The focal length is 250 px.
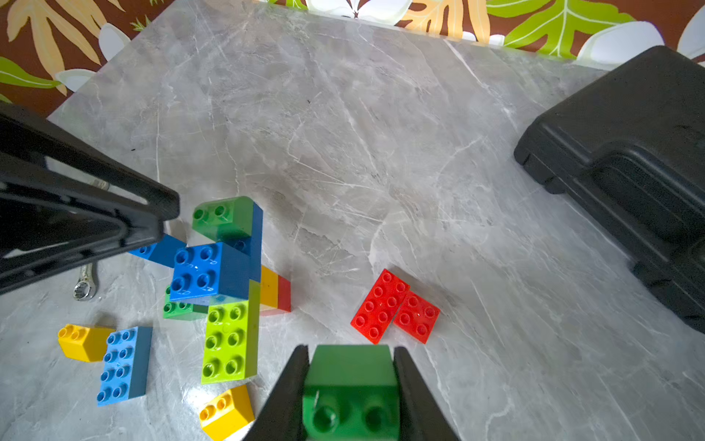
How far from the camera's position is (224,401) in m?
0.219

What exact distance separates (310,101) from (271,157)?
0.358 feet

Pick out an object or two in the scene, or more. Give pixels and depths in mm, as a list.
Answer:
- black moulded plastic case [629,153]: 233 mm
- grey marble-patterned tabletop [343,114]: 377 mm
- lime-green plastic long brick [229,339]: 167 mm
- dark green studded plastic brick [351,386]: 80 mm

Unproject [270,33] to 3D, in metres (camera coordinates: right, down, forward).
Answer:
(-0.157, -0.336, 0.480)

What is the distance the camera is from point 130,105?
1.448 feet

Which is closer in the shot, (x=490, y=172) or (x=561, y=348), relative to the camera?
(x=561, y=348)

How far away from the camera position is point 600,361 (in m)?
0.226

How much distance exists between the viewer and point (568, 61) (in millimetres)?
374

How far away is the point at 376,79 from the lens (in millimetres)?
399

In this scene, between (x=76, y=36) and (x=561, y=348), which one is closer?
(x=561, y=348)

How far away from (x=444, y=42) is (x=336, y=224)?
1.149 ft

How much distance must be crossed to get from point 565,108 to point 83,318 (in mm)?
590

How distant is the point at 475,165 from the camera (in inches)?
12.52

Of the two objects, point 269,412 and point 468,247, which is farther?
point 468,247

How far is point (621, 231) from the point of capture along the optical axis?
237mm

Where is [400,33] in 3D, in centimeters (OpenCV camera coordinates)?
(8.7, -30.6, 43.8)

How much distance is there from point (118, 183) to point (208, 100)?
36.5 cm

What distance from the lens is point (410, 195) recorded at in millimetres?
312
